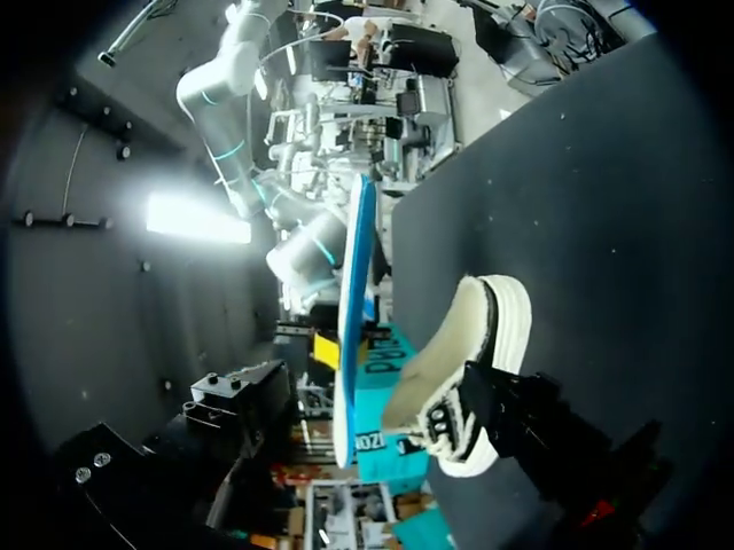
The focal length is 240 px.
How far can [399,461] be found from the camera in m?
0.42

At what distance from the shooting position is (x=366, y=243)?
5.12 inches

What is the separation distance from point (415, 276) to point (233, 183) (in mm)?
559

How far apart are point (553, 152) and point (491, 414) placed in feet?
0.65

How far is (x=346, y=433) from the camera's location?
15.4cm

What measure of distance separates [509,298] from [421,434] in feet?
0.50

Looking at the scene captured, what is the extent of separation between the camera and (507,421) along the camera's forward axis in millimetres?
62

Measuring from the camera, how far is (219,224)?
2351 millimetres

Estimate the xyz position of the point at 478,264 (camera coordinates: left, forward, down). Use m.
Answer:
(-0.130, 0.281, -0.022)

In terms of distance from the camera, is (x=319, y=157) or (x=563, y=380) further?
(x=319, y=157)

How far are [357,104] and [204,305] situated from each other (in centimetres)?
327.9

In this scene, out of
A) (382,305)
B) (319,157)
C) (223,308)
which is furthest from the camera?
(223,308)

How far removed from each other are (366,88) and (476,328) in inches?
98.73

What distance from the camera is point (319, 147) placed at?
172.4 centimetres

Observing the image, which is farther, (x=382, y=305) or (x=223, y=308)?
(x=223, y=308)

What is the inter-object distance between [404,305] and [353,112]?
6.348ft

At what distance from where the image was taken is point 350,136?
9.800 ft

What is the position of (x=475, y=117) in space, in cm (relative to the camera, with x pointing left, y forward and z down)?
(-70.0, 127.9, -113.6)

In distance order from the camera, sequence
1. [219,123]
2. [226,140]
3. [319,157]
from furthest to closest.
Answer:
[319,157]
[226,140]
[219,123]

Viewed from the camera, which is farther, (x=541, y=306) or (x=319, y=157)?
(x=319, y=157)

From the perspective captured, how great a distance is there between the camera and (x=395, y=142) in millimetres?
2926

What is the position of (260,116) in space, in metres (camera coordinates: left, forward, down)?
(2.217, 3.549, -3.257)

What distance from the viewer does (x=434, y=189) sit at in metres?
0.41
